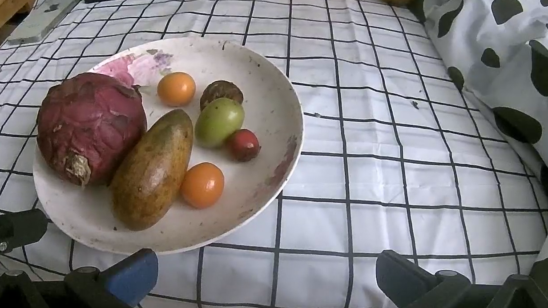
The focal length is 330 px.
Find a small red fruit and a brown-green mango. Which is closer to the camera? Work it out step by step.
Small red fruit: at (243, 145), depth ≈ 22.4 cm
Brown-green mango: at (151, 170), depth ≈ 17.4 cm
Depths: 17.4 < 22.4
Closer: brown-green mango
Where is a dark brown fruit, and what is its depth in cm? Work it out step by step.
Pixel: (222, 92)
Endpoints: (201, 97), (240, 90)
Size in the image = √((240 - 201)² + (97 - 90)²) = 40 px
Physical size ≈ 3.1 cm
Distance = focal length × physical size / size in the image = 330 × 3.1 / 40 = 25.6 cm
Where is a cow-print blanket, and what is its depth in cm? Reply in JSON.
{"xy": [540, 40], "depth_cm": 25.0}
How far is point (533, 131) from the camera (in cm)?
22.9
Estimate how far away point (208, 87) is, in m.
0.256
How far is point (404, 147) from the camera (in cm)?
25.2
